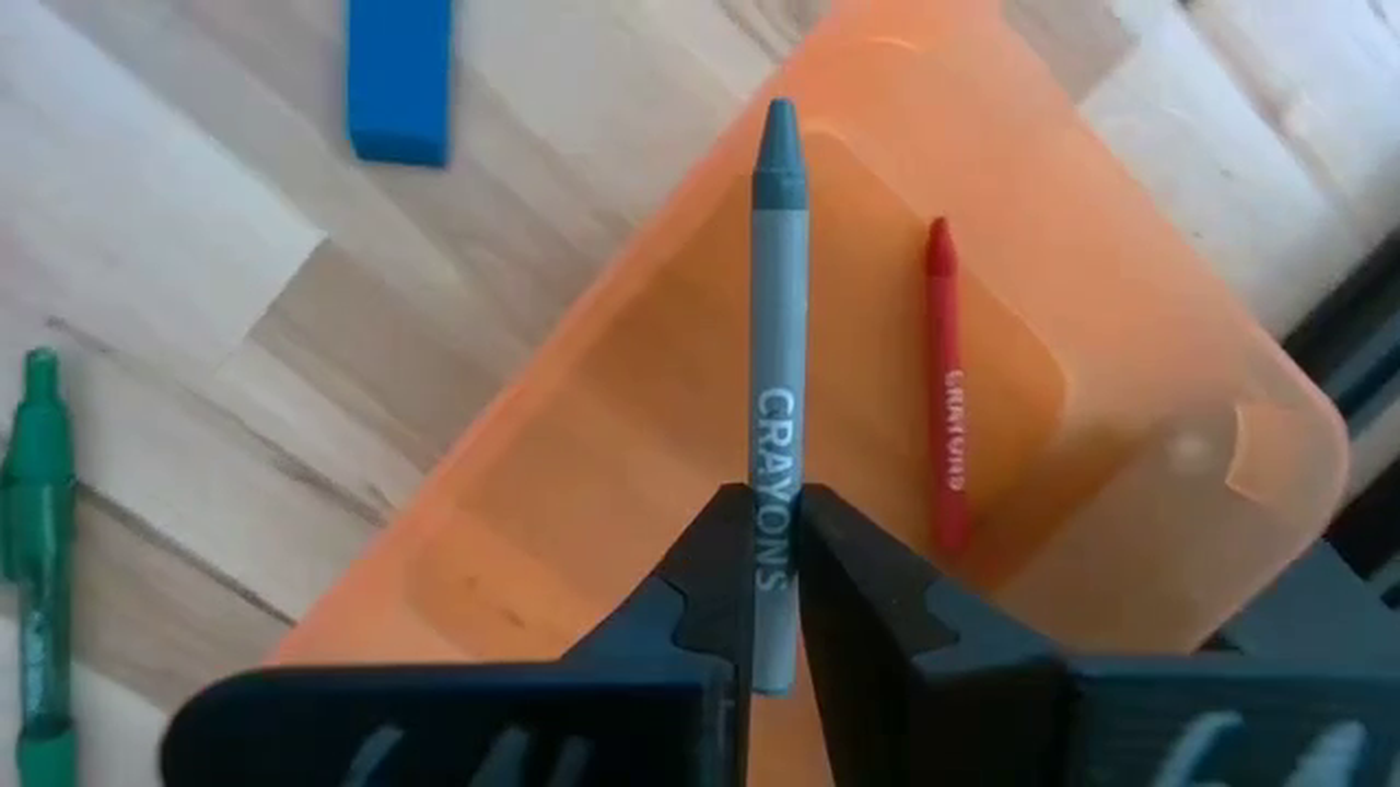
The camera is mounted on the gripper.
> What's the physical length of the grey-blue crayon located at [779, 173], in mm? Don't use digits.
eighty-four millimetres
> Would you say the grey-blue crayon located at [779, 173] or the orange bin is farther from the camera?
the orange bin
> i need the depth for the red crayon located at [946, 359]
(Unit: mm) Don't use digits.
one hundred eighty-two millimetres
